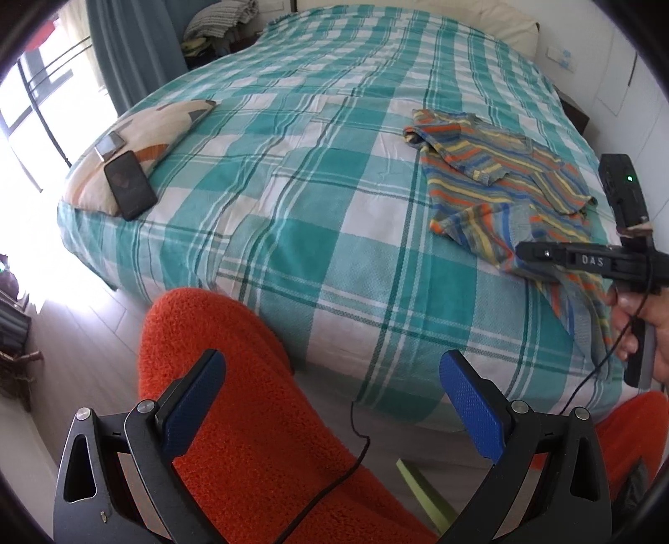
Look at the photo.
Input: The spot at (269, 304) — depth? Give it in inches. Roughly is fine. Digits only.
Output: 12
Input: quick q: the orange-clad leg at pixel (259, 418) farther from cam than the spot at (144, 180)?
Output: No
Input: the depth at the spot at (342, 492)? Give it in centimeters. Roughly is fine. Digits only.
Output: 16
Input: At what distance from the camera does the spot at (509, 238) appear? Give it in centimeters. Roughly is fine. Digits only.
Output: 27
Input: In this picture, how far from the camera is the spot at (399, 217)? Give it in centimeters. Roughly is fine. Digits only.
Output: 32
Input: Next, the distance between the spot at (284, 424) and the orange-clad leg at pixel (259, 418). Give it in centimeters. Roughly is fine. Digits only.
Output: 2
